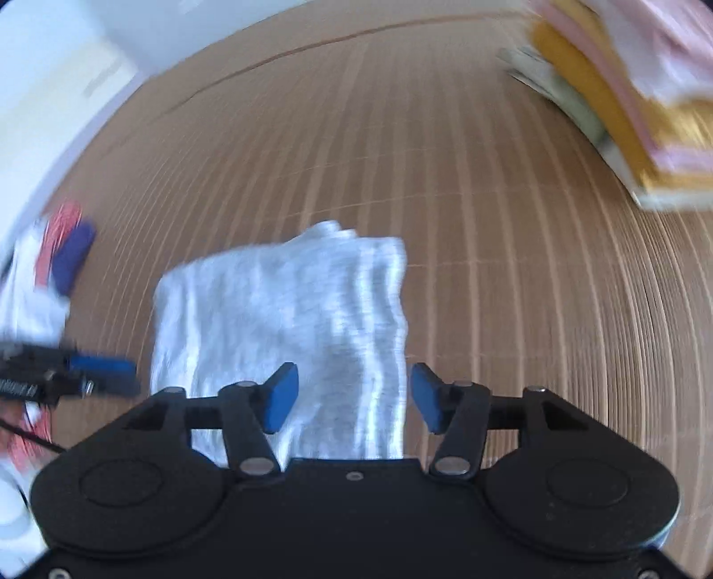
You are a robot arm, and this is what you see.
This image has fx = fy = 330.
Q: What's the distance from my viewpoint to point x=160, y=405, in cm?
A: 7.5 centimetres.
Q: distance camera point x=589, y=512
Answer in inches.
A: That's 1.5 inches.
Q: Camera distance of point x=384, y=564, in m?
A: Approximately 0.036 metres.
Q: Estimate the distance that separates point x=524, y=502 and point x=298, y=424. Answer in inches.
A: Around 6.1 inches.
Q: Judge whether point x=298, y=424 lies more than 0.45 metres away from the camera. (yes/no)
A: No.
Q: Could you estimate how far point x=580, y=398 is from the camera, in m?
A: Depth: 0.146 metres.
